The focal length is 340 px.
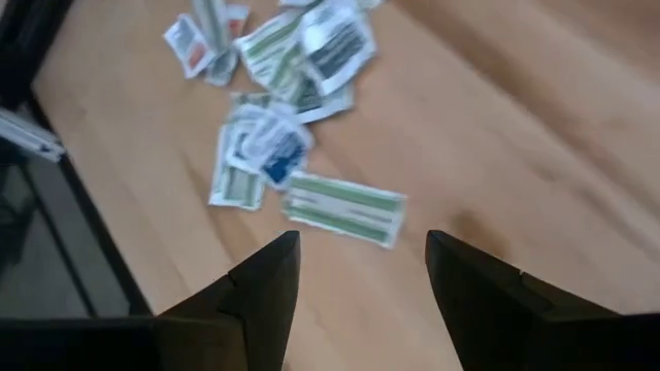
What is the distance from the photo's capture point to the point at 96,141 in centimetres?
34.1

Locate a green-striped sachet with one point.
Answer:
(343, 209)

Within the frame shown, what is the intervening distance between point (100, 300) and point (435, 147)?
0.358 m

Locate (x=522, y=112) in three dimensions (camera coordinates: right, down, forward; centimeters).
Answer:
(10.1, -4.0, 17.9)

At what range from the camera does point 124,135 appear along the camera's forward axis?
0.321 metres

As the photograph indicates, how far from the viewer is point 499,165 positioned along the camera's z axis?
0.602 ft

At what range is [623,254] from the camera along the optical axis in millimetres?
160

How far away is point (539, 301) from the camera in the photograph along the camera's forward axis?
6.1cm

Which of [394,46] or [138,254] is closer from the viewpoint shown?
[394,46]

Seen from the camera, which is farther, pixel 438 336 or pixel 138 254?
pixel 138 254

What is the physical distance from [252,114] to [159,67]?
0.126 m

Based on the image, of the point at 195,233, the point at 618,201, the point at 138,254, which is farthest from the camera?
the point at 138,254

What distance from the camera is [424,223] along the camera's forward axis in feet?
0.657

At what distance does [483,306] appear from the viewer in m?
0.073

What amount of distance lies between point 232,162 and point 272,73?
0.073 m

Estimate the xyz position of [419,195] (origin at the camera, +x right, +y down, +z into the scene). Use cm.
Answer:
(5.1, 0.5, 20.2)

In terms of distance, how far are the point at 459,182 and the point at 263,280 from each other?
0.151 m

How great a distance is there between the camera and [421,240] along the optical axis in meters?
0.201
